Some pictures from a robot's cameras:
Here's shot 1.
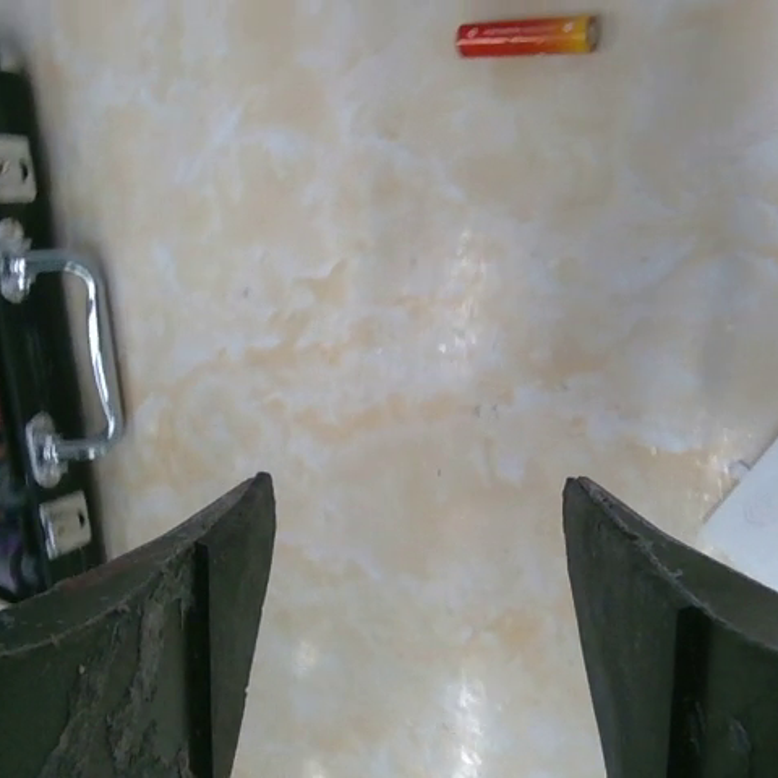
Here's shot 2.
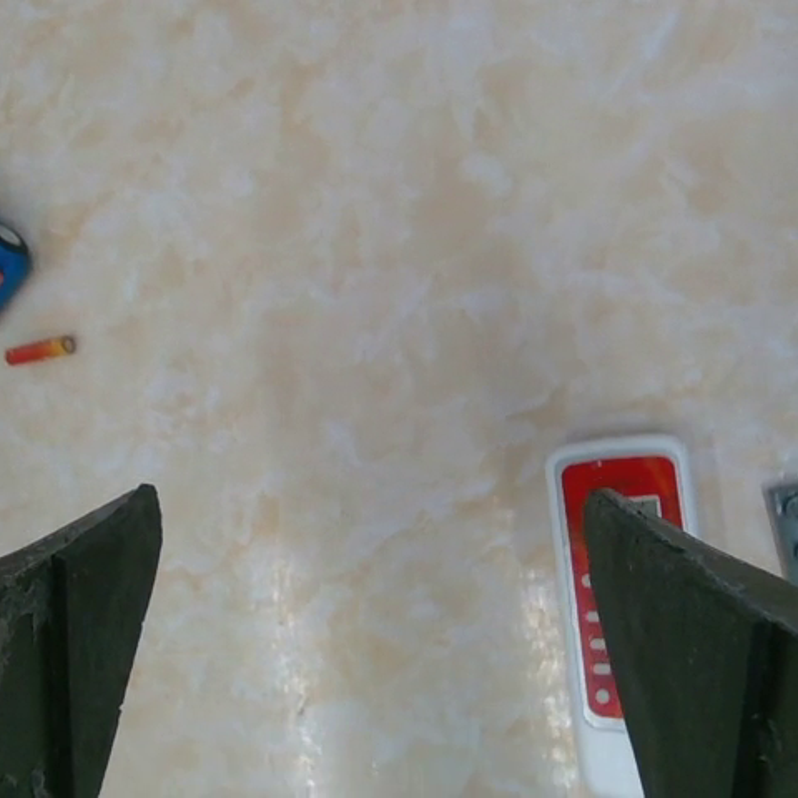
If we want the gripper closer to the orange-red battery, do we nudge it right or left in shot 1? right
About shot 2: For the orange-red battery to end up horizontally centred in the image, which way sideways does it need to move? right
